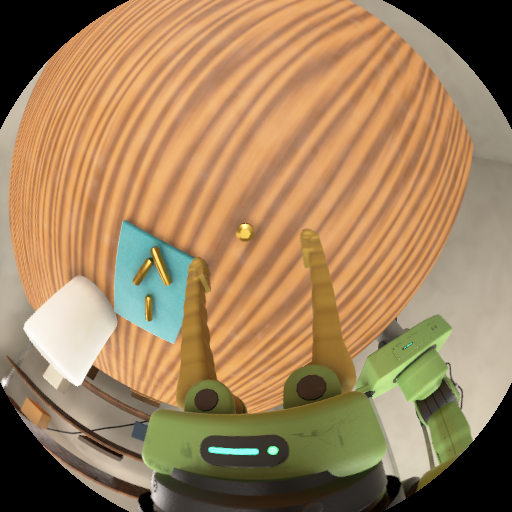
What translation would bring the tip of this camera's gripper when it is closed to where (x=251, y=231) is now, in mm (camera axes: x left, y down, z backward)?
(3, -32, -64)

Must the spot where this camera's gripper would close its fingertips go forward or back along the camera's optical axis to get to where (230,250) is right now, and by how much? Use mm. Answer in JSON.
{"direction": "forward", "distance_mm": 85}

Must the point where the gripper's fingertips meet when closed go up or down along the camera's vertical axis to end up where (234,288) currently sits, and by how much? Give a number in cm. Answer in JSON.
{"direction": "down", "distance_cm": 5.7}

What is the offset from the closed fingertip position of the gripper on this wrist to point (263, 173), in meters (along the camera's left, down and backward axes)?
(-0.013, -0.110, -0.042)

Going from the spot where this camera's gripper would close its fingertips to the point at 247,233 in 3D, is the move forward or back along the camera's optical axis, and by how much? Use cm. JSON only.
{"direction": "forward", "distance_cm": 6.2}

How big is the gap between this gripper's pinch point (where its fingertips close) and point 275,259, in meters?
0.10

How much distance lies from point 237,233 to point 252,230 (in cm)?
2.1

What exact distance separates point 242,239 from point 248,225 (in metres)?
0.02

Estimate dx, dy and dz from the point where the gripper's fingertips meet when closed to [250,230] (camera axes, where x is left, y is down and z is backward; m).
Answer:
(0.005, -0.033, -0.063)

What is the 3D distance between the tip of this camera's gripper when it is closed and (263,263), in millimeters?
98

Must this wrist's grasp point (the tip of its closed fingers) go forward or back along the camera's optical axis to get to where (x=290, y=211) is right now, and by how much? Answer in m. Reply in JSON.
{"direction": "forward", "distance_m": 0.064}

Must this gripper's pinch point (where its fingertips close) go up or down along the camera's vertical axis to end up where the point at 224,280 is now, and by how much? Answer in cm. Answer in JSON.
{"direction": "down", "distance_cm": 4.3}

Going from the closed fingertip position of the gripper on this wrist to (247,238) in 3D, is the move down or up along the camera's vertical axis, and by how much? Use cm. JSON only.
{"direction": "up", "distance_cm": 2.2}

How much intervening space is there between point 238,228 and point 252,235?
0.02 metres

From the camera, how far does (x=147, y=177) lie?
8.07 inches

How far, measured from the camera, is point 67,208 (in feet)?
0.66

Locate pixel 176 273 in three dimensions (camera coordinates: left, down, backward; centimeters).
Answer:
(13.0, 2.9, -25.9)

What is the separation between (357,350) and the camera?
1.313 ft

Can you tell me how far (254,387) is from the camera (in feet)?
1.48

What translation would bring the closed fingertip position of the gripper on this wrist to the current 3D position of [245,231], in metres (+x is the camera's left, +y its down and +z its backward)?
(0.012, -0.031, -0.061)
